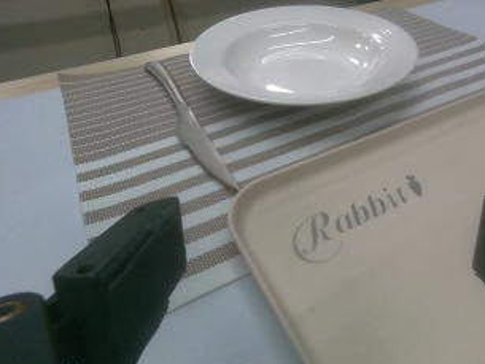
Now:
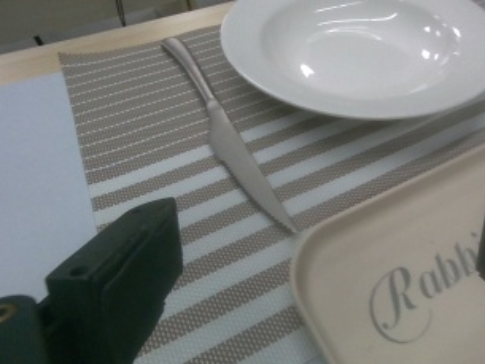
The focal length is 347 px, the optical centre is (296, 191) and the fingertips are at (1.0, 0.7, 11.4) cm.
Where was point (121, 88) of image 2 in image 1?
[108, 98]
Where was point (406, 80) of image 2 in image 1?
[340, 83]
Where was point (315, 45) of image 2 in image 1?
[269, 63]
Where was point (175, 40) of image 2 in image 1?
[156, 63]
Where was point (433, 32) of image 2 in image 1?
[362, 47]
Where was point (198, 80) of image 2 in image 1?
[172, 90]
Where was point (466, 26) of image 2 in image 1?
[388, 38]
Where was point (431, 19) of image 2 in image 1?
[361, 38]
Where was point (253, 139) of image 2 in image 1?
[214, 131]
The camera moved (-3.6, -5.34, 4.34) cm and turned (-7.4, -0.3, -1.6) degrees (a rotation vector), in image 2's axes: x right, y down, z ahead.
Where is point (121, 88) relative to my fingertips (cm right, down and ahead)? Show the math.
Match in image 1: (108, 98)
Lens distortion: small
Corrected for the turn = (108, 98) rotated by (7.4, 0.3, 1.6) degrees = (105, 43)
Shift in y = 43 - 88 = -45 px
Pixels from centre = 43 - 191 = -148 px
Depth = (focal length * move down - pixels from centre * move ahead) / shift = (347 * (-5.34) - (-148) * 4.34) / (-45) = (-1852.98 - (-642.32)) / (-45) = -1210.66 / (-45) = 26.9 cm
Right of the camera ≈ -13.7 cm
Down from the camera ≈ -8.1 cm
Offset = (right, down, depth) - fingertips = (-13.7, -8.1, 26.9) - (1.0, 0.7, 11.4) = (-14.7, -8.8, 15.5) cm
If I closed now, would that point be between the fingertips? no
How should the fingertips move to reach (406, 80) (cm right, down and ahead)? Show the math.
Match in image 1: (340, 83)
Lens distortion: small
Corrected for the turn = (340, 83) rotated by (7.4, 0.3, 1.6) degrees = (348, 33)
Shift in x = 348 - 406 = -58 px
Pixels from centre = 348 - 296 = 52 px
Depth = (focal length * move right - pixels from centre * move ahead) / shift = (347 * (-3.6) - 52 * 4.34) / (-58) = (-1249.2 - 225.68) / (-58) = -1474.88 / (-58) = 25.4 cm
Right of the camera = (x - centre x) * depth / focal length = (406 - 296) * 25.4 / 347 = 8.1 cm
Down from the camera = (y - centre y) * depth / focal length = (80 - 191) * 25.4 / 347 = -8.1 cm
Offset = (right, down, depth) - fingertips = (8.1, -8.1, 25.4) - (1.0, 0.7, 11.4) = (7.1, -8.8, 14.0) cm
If I closed now, would that point be between the fingertips? no
